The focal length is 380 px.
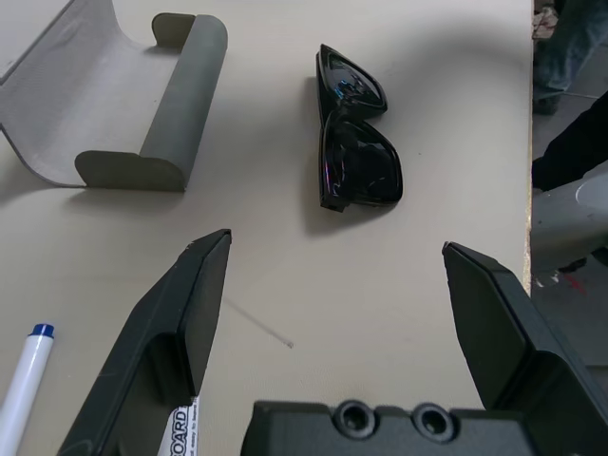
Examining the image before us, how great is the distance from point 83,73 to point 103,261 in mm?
146

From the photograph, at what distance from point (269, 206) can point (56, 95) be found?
0.149m

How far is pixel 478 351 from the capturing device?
99 millimetres

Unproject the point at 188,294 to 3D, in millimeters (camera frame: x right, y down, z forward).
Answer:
(-27, 15, 89)

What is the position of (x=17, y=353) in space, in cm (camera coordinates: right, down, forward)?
(-12.7, 5.5, 16.6)

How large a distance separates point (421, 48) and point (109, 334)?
1.098 ft

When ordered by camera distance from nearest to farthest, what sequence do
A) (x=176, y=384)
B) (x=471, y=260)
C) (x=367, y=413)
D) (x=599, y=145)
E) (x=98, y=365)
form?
1. (x=367, y=413)
2. (x=176, y=384)
3. (x=471, y=260)
4. (x=98, y=365)
5. (x=599, y=145)

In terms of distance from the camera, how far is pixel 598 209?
16.38 inches

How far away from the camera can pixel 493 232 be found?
0.221 meters

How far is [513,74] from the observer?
1.058ft

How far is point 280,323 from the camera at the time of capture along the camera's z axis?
18.2 cm

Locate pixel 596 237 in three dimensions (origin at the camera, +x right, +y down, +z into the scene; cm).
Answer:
(32.9, 0.8, 41.7)

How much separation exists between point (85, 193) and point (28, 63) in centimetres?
7.3

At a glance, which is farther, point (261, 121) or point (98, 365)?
point (261, 121)

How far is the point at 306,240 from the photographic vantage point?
210 mm

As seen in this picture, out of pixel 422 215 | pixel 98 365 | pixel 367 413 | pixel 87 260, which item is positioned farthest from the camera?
pixel 422 215

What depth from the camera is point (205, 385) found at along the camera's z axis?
164 millimetres

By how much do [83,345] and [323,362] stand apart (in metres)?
0.110

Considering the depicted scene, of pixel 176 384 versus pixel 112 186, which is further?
pixel 112 186

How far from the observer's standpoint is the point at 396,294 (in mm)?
194

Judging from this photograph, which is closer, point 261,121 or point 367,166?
point 367,166

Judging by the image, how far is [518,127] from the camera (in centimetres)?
28.0

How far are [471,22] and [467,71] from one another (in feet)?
0.310
